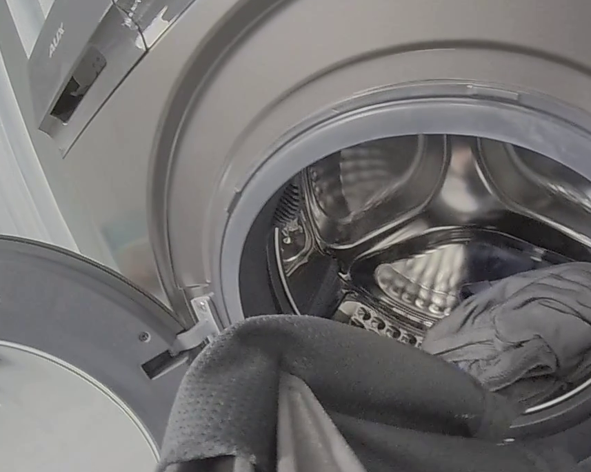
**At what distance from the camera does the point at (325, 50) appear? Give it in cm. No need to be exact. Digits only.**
16

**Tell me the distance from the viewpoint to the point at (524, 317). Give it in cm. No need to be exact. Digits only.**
29

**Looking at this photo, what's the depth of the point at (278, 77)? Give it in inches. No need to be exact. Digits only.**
7

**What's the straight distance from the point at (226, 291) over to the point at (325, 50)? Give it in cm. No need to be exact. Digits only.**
19

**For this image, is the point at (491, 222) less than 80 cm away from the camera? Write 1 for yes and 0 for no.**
1

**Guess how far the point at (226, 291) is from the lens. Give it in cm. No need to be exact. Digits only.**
28

